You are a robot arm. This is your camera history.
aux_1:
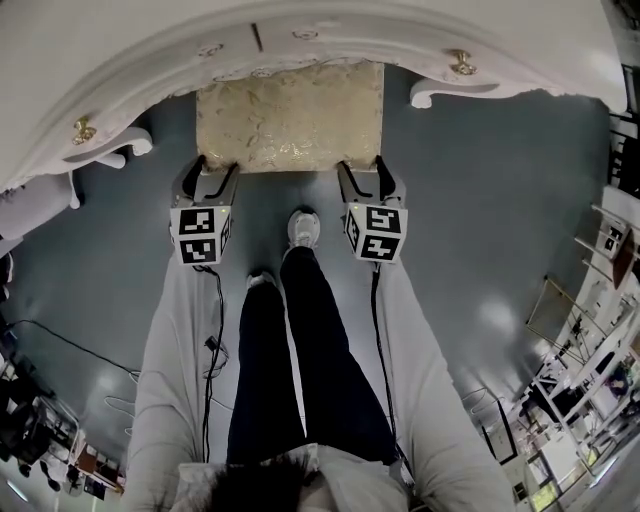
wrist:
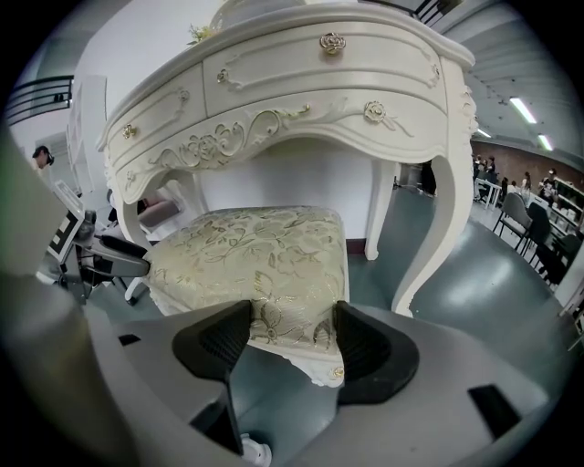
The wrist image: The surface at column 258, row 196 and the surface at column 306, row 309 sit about 63.7 centimeters from each other.
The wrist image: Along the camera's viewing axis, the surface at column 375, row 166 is 47.9 centimeters out.
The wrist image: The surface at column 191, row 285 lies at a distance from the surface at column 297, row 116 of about 22.4 centimeters.
